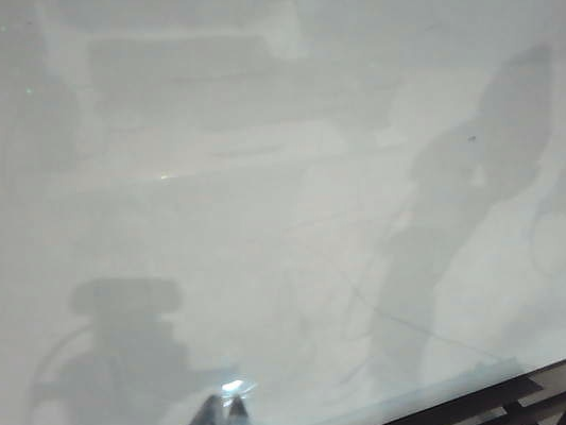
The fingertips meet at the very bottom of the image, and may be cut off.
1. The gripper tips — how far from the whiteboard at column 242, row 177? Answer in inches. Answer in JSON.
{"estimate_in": 12.7}
